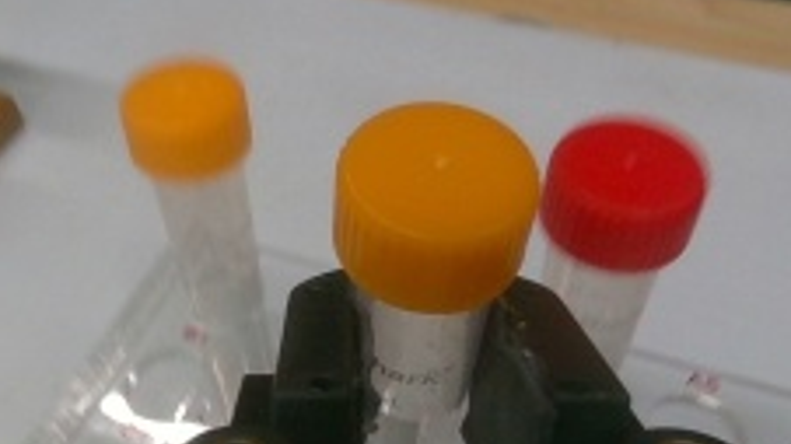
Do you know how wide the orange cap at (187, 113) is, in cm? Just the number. 2
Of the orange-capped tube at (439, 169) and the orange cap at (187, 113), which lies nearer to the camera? orange-capped tube
